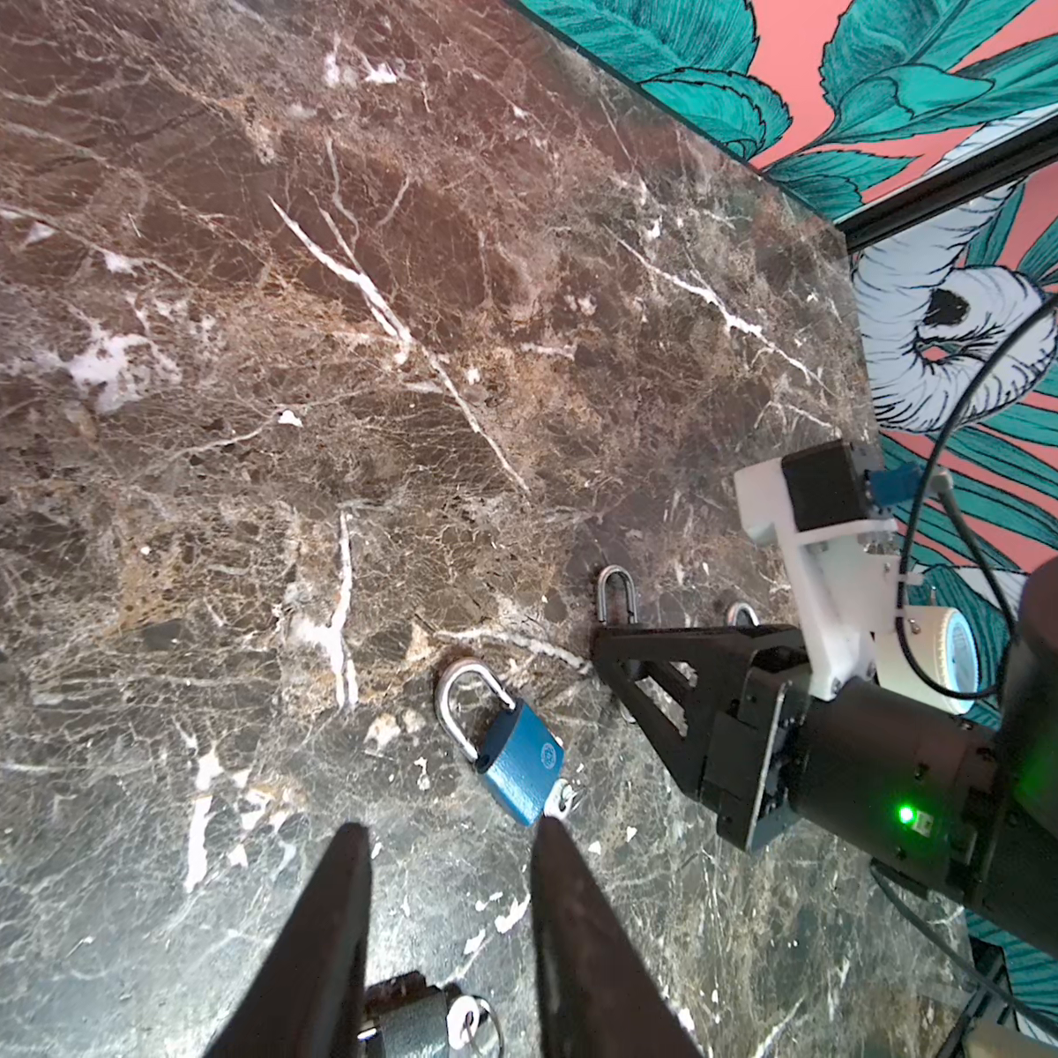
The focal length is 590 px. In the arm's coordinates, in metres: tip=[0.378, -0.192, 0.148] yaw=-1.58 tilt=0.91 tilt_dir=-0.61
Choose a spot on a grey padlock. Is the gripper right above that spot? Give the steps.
Grey padlock: at (406, 1021)
Going straight down, the gripper lands at: (202, 758)
Error right in the image ≈ 0.076 m
Error up in the image ≈ -0.088 m
Image right, in the arm's axes = (cos(yaw), sin(yaw)) = (cos(-1.58), sin(-1.58)) = (-0.009, -1.000)
Image up, in the arm's axes = (-sin(yaw), cos(yaw)) = (1.000, -0.009)
Move = error right * image right + error up * image up = 0.076 * (-0.009, -1.000) + (-0.088) * (1.000, -0.009) = (-0.089, -0.075) m
New position = tip + move = (0.378, -0.192) + (-0.089, -0.075) = (0.289, -0.267) m
Length of the move = sqrt((-0.089)^2 + (-0.075)^2) = 0.116 m
Lined up (within 0.02 m)? 0.116 >= 0.02, so no
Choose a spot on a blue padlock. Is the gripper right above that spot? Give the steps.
Blue padlock: at (516, 761)
Going straight down, the gripper lands at: (202, 758)
Error right in the image ≈ 0.127 m
Error up in the image ≈ -0.010 m
Image right, in the arm's axes = (cos(yaw), sin(yaw)) = (cos(-1.58), sin(-1.58)) = (-0.009, -1.000)
Image up, in the arm's axes = (-sin(yaw), cos(yaw)) = (1.000, -0.009)
Move = error right * image right + error up * image up = 0.127 * (-0.009, -1.000) + (-0.010) * (1.000, -0.009) = (-0.011, -0.127) m
New position = tip + move = (0.378, -0.192) + (-0.011, -0.127) = (0.367, -0.319) m
Length of the move = sqrt((-0.011)^2 + (-0.127)^2) = 0.127 m
Lined up (within 0.02 m)? 0.127 >= 0.02, so no
